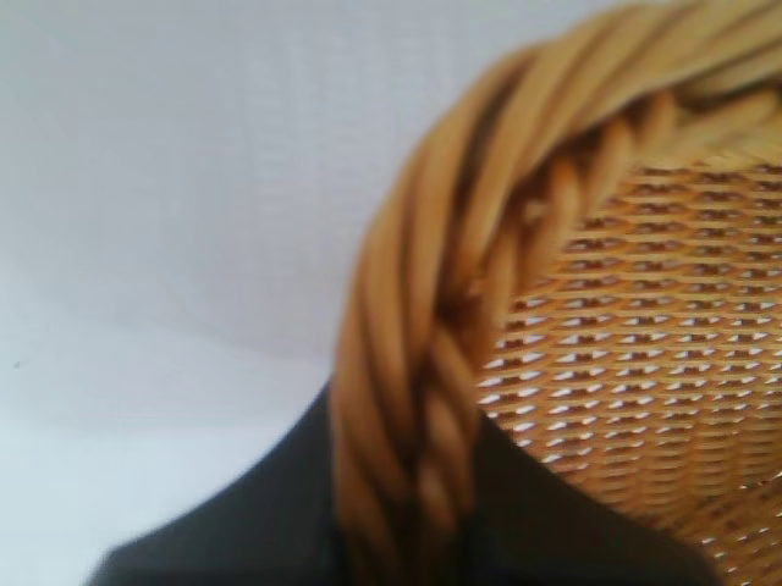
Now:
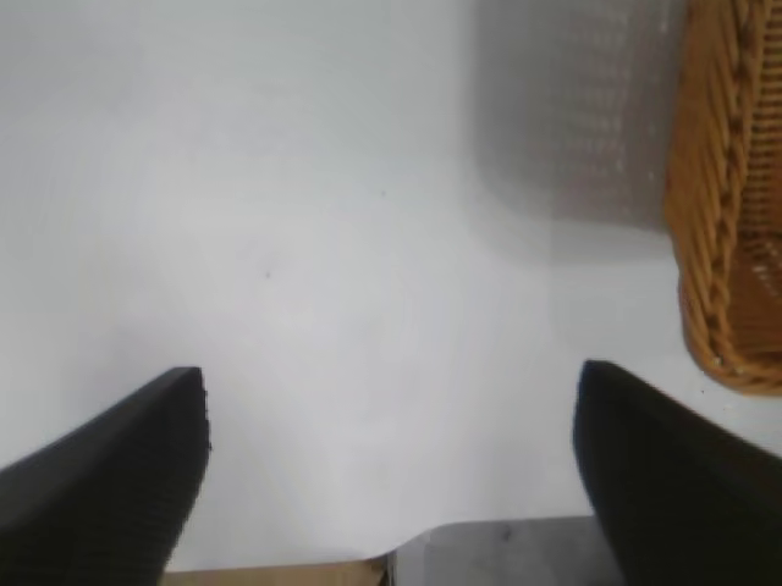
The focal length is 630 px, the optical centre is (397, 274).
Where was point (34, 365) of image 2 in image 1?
out of view
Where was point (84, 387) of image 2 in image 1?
out of view
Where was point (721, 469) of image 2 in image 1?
on the gripper
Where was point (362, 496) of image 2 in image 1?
out of view
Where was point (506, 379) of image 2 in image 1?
out of view
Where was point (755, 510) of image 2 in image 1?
on the gripper
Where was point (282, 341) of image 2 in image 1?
out of view
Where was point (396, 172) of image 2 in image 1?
[33, 401]
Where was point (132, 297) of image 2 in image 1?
out of view
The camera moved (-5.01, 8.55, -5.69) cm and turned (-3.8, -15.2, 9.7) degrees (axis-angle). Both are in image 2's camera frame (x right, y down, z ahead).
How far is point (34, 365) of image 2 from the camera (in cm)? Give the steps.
Match in image 1: out of view, so can't triangulate
Estimated depth ≈ 30.0 cm
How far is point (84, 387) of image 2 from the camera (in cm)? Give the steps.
Match in image 1: out of view, so can't triangulate
Estimated depth ≈ 30.7 cm
